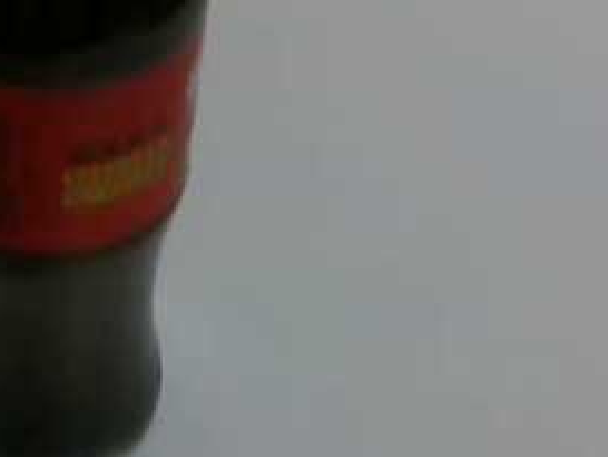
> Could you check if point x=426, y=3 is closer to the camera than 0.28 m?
no
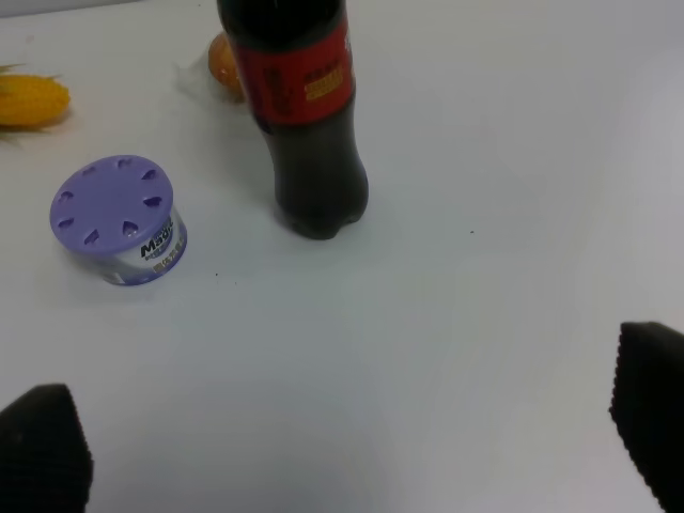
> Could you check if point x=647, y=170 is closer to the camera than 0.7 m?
yes
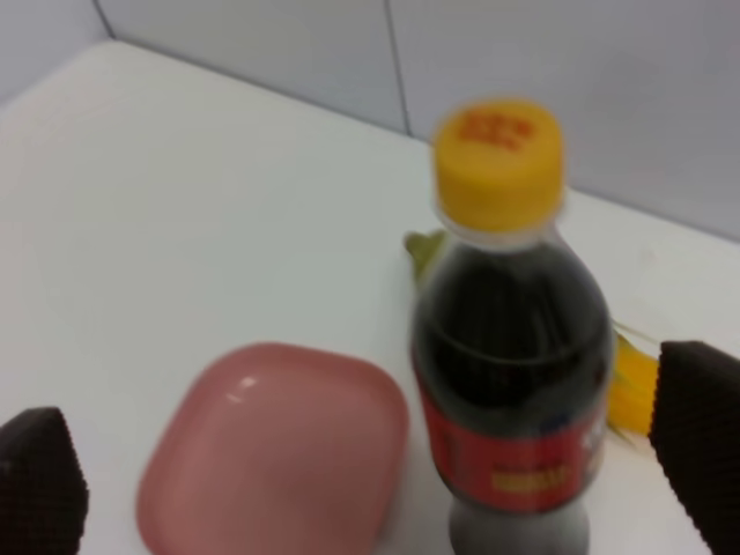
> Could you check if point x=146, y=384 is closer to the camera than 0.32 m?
no
